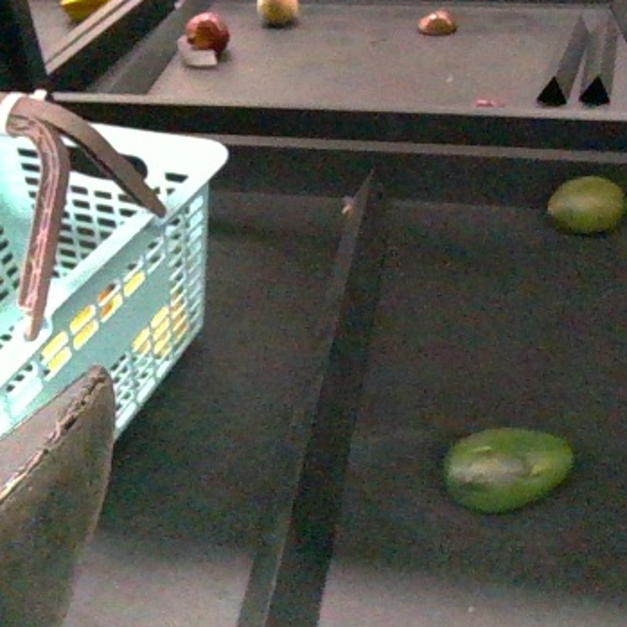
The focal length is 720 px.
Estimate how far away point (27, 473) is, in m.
0.077
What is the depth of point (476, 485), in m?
0.522
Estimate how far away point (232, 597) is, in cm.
48.8
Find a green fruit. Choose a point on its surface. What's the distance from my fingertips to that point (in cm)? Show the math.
Where the fingertips would meet: pixel (405, 397), depth ≈ 10.0 cm
Green fruit: pixel (498, 469), depth ≈ 53.0 cm
Ahead = object depth - fingertip depth = 53.0 - 10.0 = 43.0 cm
Right of the fingertips ≈ 10.3 cm
Down from the fingertips ≈ 15.1 cm
Distance = √(ahead² + right² + down²) = √(43.0² + 10.3² + 15.1²) = 46.7 cm
